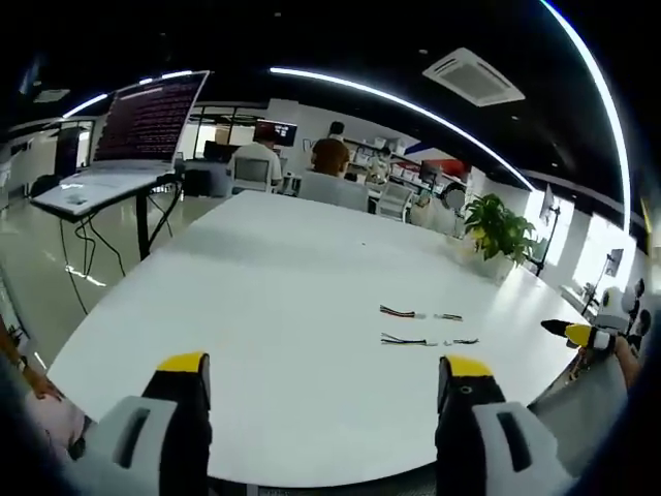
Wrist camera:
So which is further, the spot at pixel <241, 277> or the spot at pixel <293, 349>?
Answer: The spot at pixel <241, 277> is the farther one.
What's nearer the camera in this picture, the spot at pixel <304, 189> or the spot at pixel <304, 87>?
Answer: The spot at pixel <304, 189> is closest.
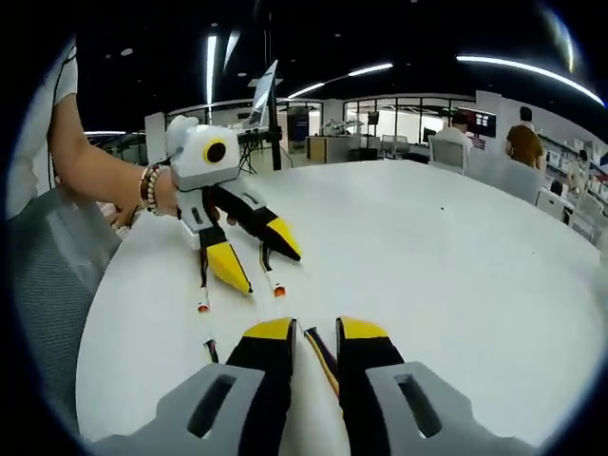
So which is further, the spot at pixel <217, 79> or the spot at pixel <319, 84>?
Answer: The spot at pixel <319, 84> is the farther one.
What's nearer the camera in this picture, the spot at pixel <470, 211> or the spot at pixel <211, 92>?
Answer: The spot at pixel <470, 211> is closest.
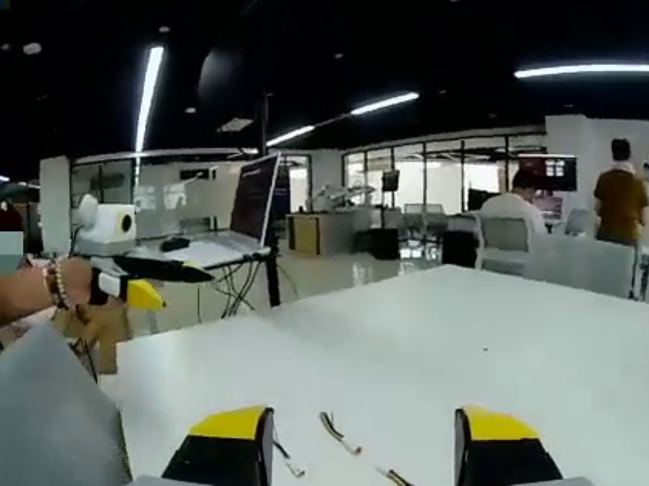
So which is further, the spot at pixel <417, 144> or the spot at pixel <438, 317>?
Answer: The spot at pixel <417, 144> is the farther one.
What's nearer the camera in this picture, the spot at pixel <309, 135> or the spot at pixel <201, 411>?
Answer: The spot at pixel <201, 411> is closest.
